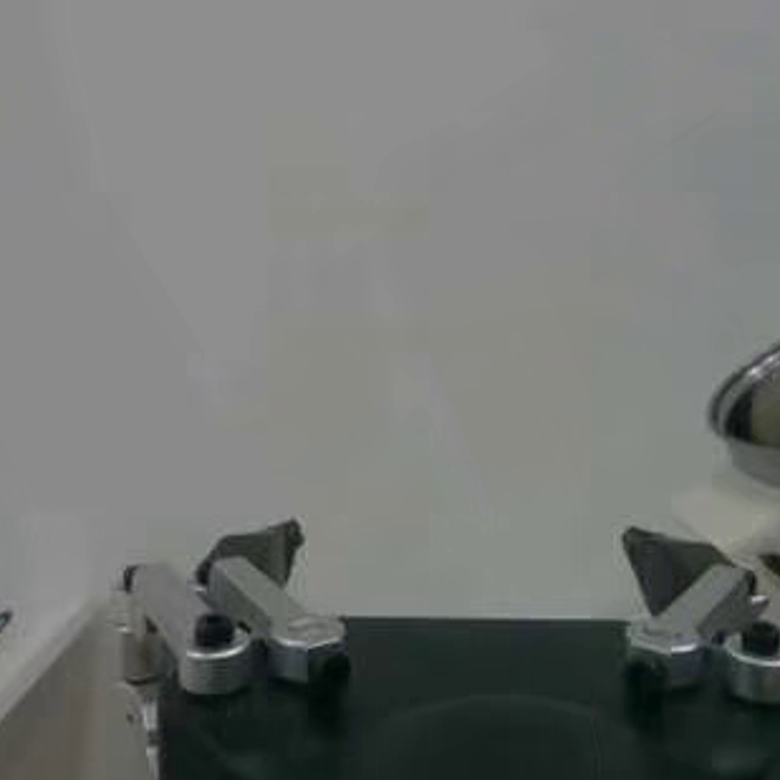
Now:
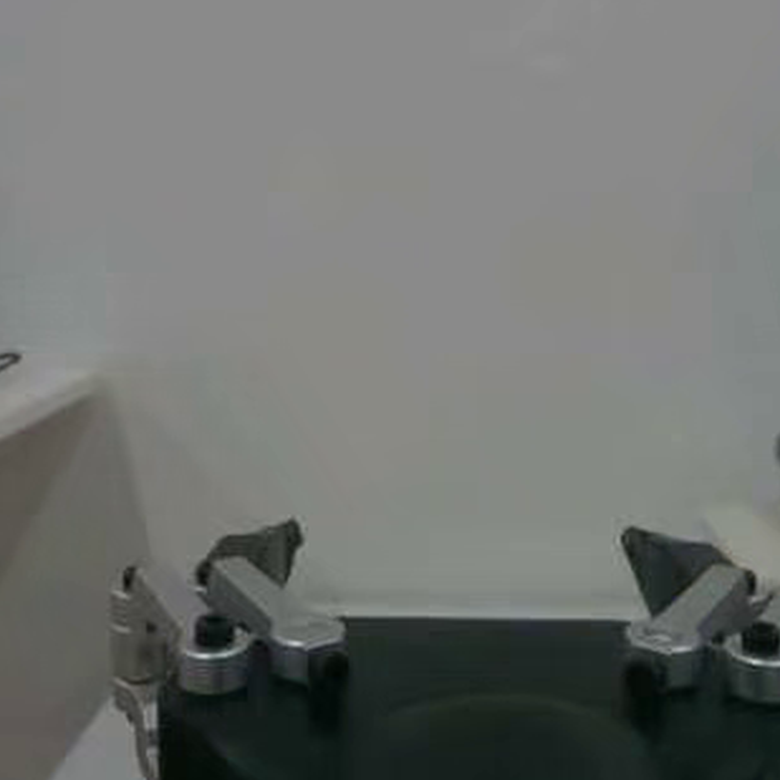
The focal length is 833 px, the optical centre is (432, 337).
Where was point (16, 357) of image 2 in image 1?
[8, 614]
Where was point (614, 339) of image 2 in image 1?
[548, 369]
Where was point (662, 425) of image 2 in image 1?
[624, 428]
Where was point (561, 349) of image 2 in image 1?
[505, 398]
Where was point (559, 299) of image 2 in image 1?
[483, 354]
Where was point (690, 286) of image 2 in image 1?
[593, 295]
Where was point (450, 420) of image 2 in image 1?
[433, 504]
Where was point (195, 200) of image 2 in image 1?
[120, 403]
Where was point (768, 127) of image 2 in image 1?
[599, 130]
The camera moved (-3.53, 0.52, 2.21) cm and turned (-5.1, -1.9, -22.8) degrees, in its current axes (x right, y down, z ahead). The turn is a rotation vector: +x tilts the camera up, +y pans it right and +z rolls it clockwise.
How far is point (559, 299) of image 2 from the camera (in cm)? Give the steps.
In image 1: (483, 354)
Lens distortion: small
Corrected for the turn = (483, 354) rotated by (5.1, 1.9, 22.8) degrees = (514, 306)
Parallax in x = 514 - 559 = -45 px
Pixels from centre = 514 - 432 = 82 px
Depth = (focal length × move right - pixels from centre × move ahead) / parallax = (833 × (-3.53) - 82 × 2.21) / (-45) = (-2940.49 - 181.22) / (-45) = -3121.71 / (-45) = 69.4 cm
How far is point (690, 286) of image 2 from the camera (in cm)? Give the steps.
In image 1: (593, 295)
Lens distortion: small
Corrected for the turn = (593, 295) rotated by (5.1, 1.9, 22.8) degrees = (640, 294)
Parallax in x = 640 - 690 = -50 px
Pixels from centre = 640 - 432 = 208 px
Depth = (focal length × move right - pixels from centre × move ahead) / parallax = (833 × (-3.53) - 208 × 2.21) / (-50) = (-2940.49 - 459.68) / (-50) = -3400.17 / (-50) = 68.0 cm
